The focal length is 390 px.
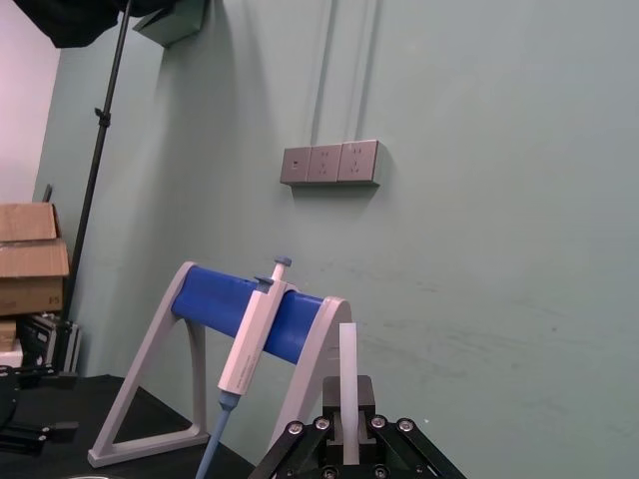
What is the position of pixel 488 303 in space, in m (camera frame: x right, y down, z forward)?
(0.278, 0.098, 0.659)

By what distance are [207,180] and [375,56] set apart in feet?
2.021

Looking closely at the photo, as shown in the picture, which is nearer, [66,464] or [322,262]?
[66,464]

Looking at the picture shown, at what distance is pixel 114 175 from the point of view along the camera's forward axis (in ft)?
5.282

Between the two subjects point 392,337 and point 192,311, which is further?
point 392,337

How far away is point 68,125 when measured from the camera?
206.3cm

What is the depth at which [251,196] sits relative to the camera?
1.067 meters

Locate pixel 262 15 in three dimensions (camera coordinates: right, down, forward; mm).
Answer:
(-180, -675, 1143)

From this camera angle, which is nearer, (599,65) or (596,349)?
(596,349)

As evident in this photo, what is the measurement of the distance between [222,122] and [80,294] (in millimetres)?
1050

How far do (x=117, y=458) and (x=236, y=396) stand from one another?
255mm

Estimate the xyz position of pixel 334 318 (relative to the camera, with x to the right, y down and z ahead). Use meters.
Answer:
(0.011, 0.068, 0.369)

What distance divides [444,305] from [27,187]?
99.99 inches

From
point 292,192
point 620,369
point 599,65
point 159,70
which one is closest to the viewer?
point 620,369

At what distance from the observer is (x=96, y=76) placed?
190.4 centimetres

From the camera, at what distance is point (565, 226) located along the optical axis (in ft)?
1.991

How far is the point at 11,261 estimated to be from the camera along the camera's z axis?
1517mm

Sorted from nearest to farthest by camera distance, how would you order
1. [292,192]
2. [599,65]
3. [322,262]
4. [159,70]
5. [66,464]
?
[66,464]
[599,65]
[322,262]
[292,192]
[159,70]

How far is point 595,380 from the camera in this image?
55.6cm

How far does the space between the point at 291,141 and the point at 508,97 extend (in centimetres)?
51.4

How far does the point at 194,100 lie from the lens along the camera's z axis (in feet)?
4.298

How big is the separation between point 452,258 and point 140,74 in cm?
150.3

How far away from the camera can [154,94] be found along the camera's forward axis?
1.493 m
